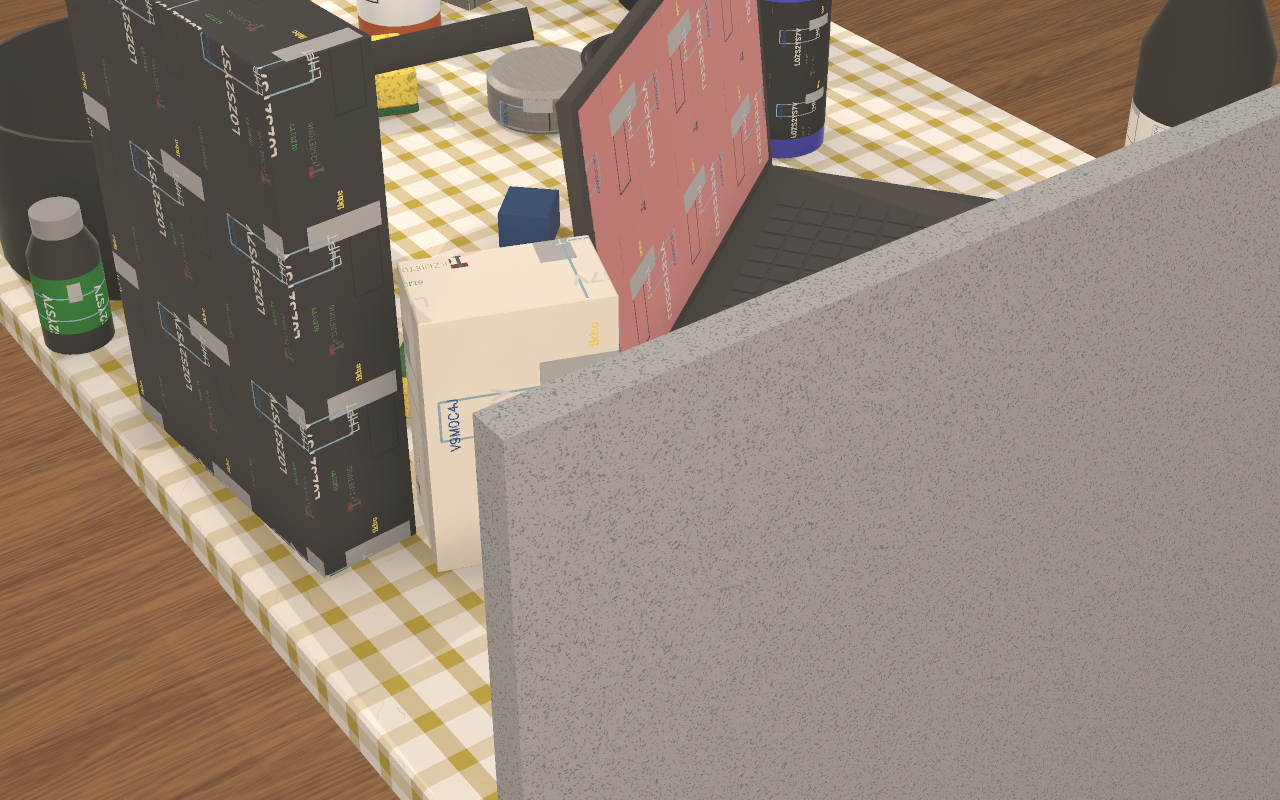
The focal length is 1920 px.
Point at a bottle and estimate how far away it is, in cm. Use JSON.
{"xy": [67, 278], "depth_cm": 115.1}
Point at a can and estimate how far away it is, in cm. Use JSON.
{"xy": [531, 87], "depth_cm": 140.1}
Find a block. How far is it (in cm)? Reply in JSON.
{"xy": [528, 216], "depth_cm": 126.3}
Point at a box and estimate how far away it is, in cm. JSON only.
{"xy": [256, 255], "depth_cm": 91.9}
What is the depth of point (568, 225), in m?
1.308
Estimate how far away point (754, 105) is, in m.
1.296
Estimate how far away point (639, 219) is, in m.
1.093
